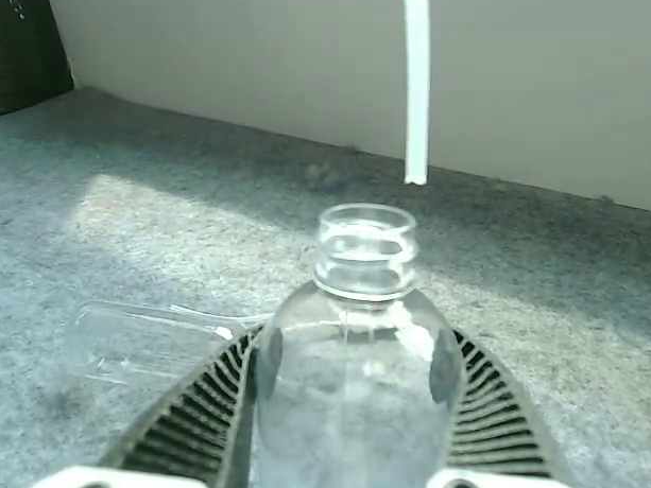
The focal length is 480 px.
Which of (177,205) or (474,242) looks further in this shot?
(177,205)

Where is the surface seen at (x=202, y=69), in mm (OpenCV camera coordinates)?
(-146, -208, 574)

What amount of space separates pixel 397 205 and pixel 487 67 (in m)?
0.14

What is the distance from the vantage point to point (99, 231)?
0.39 m

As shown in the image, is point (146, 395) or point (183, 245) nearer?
point (146, 395)

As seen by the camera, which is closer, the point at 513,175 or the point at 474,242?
the point at 474,242

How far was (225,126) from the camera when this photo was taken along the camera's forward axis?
584 millimetres

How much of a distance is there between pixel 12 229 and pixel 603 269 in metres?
0.46

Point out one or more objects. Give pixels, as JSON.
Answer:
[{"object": "clear bottle", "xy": [354, 382]}]

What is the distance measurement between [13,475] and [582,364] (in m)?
0.30

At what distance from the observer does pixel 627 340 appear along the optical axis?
0.29 meters

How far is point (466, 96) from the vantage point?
0.43m

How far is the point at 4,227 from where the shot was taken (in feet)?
1.32

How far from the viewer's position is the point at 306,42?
19.24 inches

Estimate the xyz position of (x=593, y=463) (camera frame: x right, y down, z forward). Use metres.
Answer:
(0.125, 0.103, 0.222)

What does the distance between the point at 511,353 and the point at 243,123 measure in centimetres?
42.6

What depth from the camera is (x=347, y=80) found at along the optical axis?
1.596 feet

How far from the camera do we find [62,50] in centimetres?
66.5
